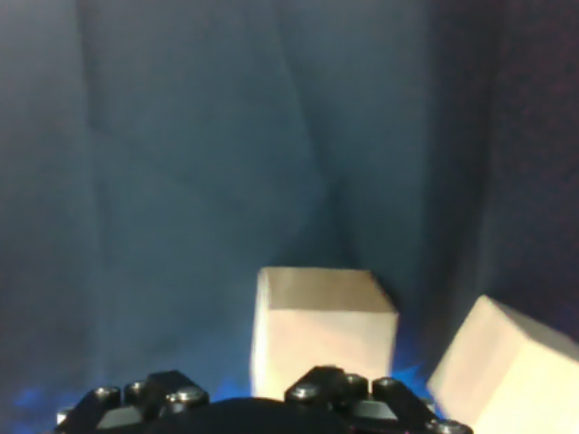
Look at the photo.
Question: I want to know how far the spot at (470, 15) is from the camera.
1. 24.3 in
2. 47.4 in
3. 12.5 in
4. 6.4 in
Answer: 3

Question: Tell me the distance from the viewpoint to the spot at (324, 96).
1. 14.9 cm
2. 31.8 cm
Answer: 2

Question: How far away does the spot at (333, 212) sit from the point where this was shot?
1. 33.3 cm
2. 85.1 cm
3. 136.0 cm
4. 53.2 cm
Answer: 1

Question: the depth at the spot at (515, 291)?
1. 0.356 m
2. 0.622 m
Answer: 1

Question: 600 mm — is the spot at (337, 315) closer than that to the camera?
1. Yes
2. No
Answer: 1

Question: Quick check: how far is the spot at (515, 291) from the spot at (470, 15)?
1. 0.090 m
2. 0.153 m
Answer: 2

